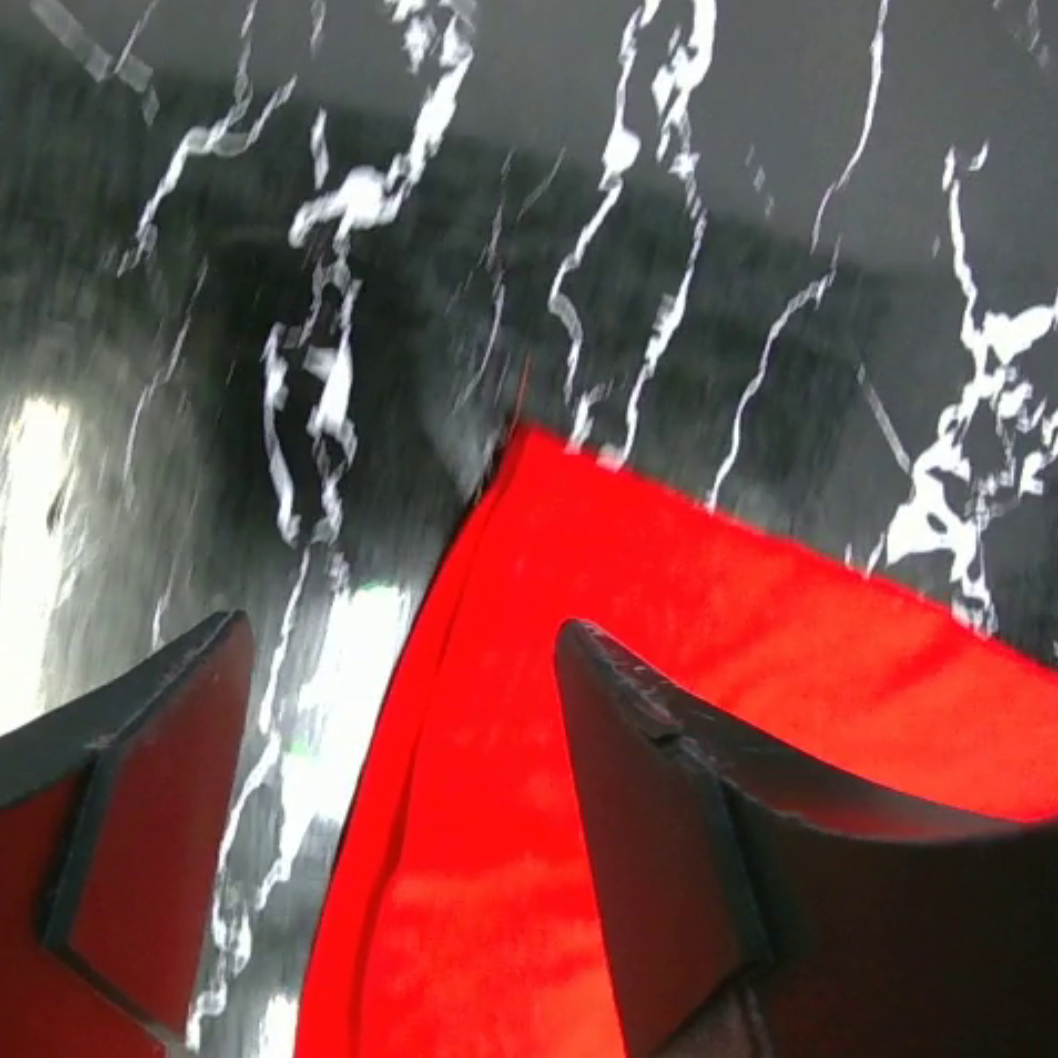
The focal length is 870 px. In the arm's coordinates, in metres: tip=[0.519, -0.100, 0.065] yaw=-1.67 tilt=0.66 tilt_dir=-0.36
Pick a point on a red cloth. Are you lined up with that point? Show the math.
Red cloth: at (458, 948)
Where the gripper would land, going straight down: (361, 567)
Offset right in the image ≈ 0.026 m
Offset up in the image ≈ -0.106 m
Image right, in the arm's axes = (cos(yaw), sin(yaw)) = (cos(-1.67), sin(-1.67)) = (-0.099, -0.995)
Image up, in the arm's axes = (-sin(yaw), cos(yaw)) = (0.995, -0.099)
Move = offset right × image right + offset up × image up = 0.026 × (-0.099, -0.995) + (-0.106) × (0.995, -0.099) = (-0.108, -0.015) m
New position = tip + move = (0.519, -0.100) + (-0.108, -0.015) = (0.411, -0.115) m
Length of the move = √((-0.108)² + (-0.015)²) = 0.109 m
Lined up (within 0.02 m)? 0.109 ≥ 0.02, so no
